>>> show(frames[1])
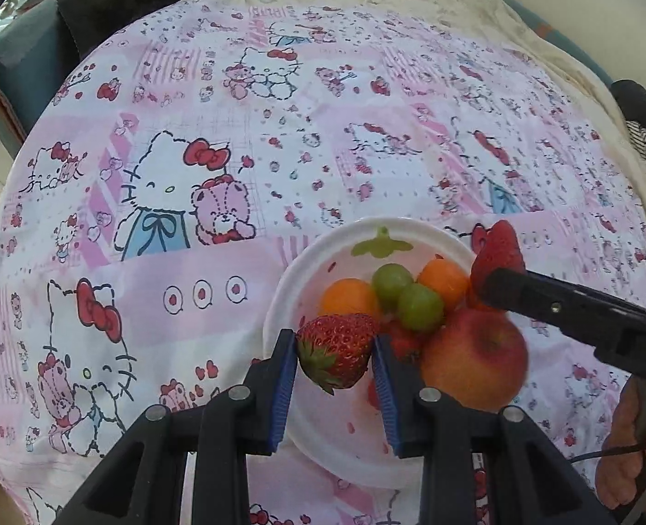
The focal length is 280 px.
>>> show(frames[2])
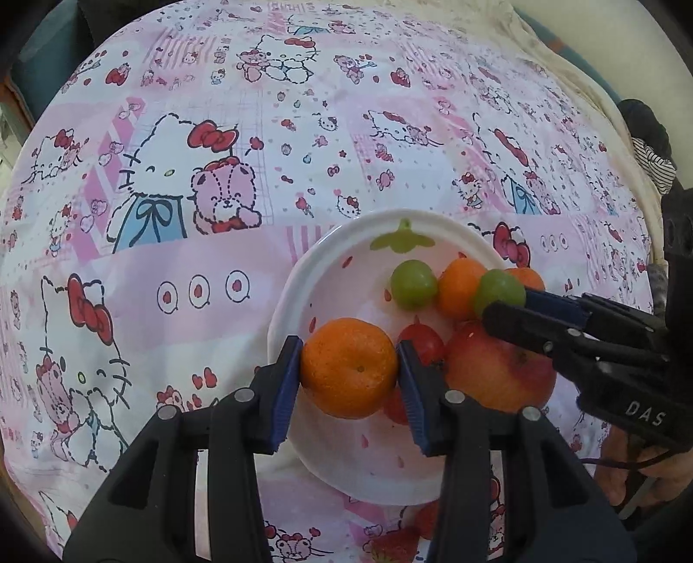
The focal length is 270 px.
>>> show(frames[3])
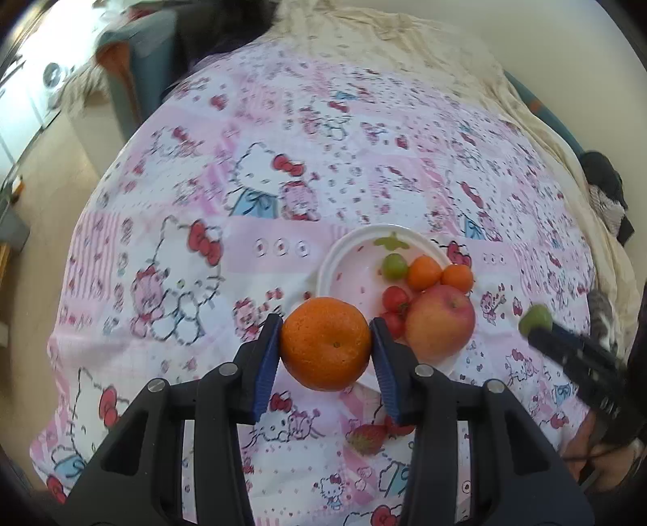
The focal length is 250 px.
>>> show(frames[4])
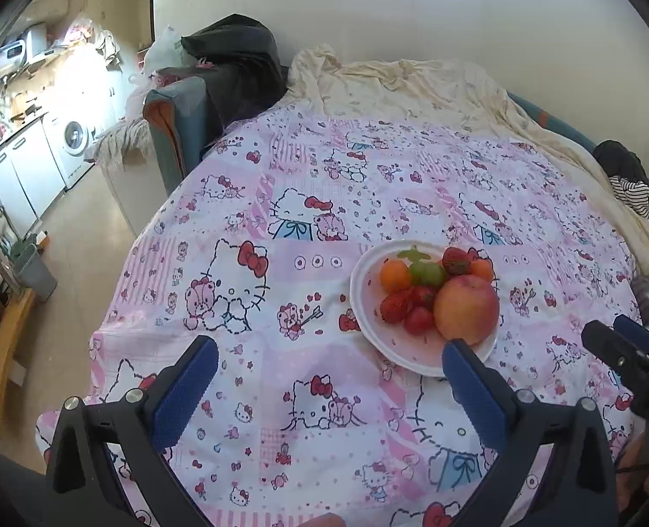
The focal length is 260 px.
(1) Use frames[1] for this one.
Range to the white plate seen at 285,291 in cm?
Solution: roughly 17.7 cm
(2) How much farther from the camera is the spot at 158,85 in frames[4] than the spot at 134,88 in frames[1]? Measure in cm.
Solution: 32.8 cm
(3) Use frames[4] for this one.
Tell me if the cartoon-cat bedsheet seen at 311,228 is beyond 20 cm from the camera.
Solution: yes
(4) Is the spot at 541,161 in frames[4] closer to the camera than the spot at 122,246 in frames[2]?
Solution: no
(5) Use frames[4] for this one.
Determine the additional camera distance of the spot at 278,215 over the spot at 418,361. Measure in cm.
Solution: roughly 12.5 cm
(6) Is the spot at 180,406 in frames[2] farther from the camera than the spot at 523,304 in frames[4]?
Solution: no
